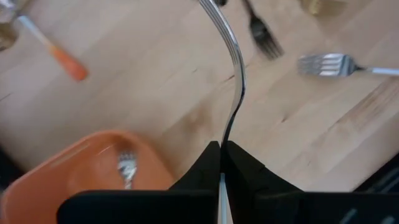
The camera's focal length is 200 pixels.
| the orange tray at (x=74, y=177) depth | 252 millimeters. |
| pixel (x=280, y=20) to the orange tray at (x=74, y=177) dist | 333 millimeters. |
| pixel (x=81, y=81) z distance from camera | 254 millimeters. |
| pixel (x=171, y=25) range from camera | 255 millimeters. |
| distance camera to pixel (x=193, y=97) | 263 millimeters. |
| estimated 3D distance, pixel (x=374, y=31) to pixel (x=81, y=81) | 393 millimeters. |
